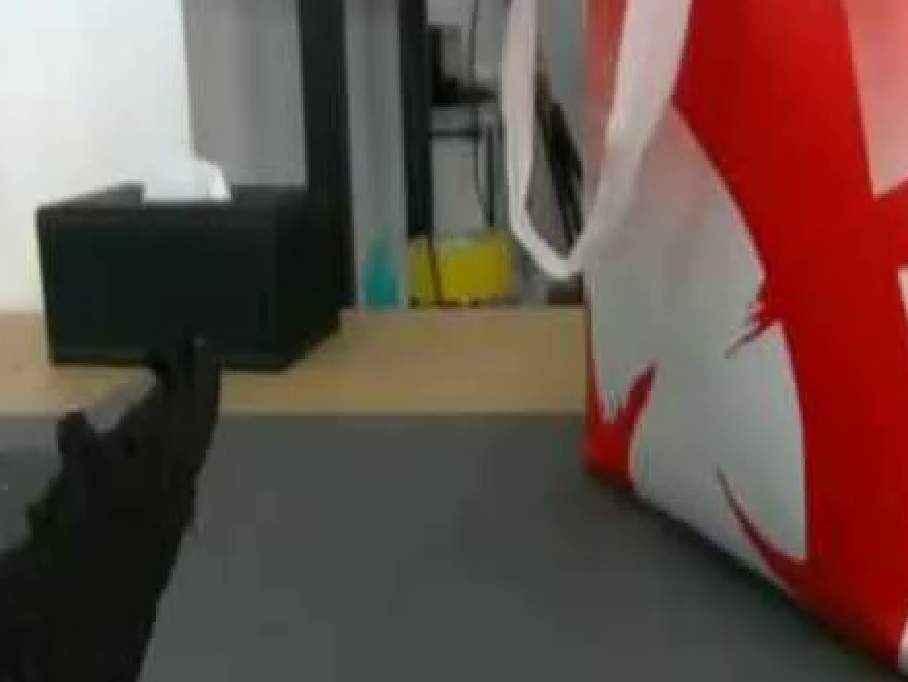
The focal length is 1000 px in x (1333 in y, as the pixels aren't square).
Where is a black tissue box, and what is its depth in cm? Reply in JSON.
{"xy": [143, 275], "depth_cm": 75.6}
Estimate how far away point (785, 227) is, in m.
0.37
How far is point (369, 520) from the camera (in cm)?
52.9
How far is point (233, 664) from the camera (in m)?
0.42
